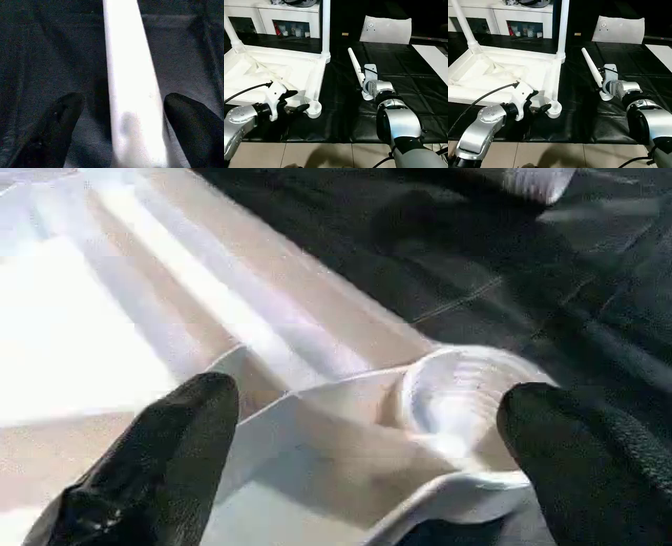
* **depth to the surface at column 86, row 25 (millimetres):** 169
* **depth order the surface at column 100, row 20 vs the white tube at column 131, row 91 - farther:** surface at column 100, row 20
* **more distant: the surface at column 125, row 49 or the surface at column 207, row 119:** surface at column 125, row 49
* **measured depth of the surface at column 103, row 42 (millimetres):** 162
